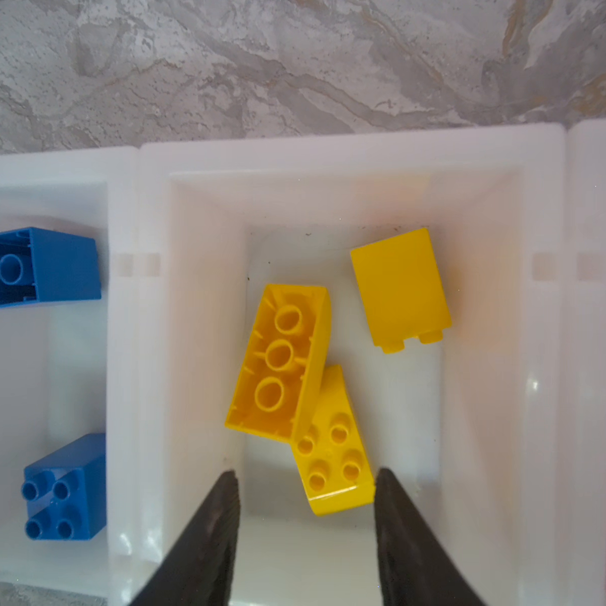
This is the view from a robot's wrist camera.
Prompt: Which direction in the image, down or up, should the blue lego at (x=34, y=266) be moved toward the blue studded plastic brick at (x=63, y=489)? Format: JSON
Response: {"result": "down"}

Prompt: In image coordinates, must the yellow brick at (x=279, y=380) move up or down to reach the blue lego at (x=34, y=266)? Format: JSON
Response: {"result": "up"}

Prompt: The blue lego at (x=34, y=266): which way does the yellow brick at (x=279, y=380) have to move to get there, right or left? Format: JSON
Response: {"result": "left"}

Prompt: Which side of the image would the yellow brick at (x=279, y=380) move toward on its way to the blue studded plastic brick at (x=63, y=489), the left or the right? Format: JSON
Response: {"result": "left"}

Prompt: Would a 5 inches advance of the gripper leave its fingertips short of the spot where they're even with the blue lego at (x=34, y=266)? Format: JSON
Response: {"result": false}

